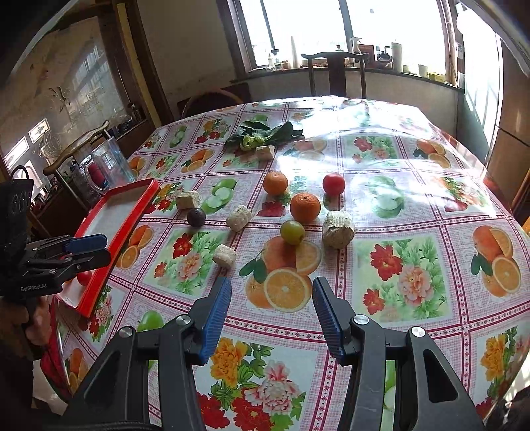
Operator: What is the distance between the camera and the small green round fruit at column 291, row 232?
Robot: approx. 212 millimeters
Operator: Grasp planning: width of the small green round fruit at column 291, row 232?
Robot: approx. 27 millimeters
